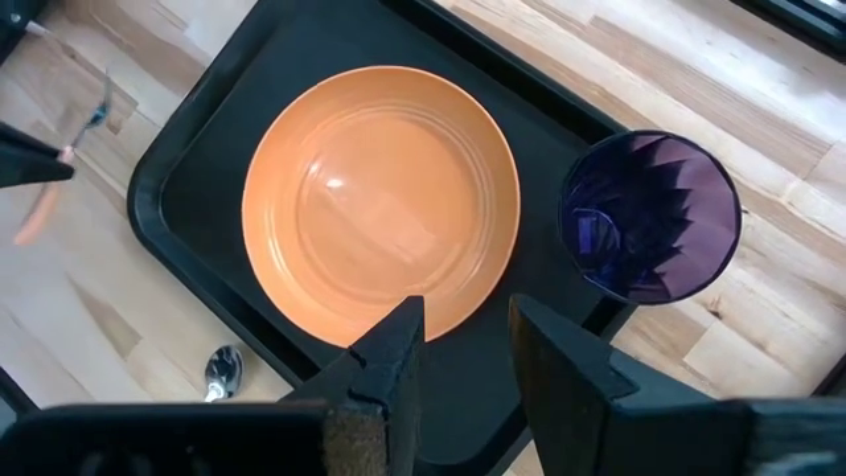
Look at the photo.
Input: find the forward offset of the tray at <300, 40> from the fingertips along the gripper's pointing direction
Output: 15.1in
Input: To get my fingers lined up with the spoon at <225, 368>, which way and how far do I move sideways?
Output: left by 8.1in
Input: If I want the jaws centered on the tray at <300, 40> vertically in the wrist view, how far up or down do I go?
Output: up by 3.7in
Input: Am I supposed to move up or down in my camera frame to point at the spoon at <225, 368>?
Output: down
Input: Going 4.8in along the direction the fingers point: short of the spoon at <225, 368> still?
Output: yes
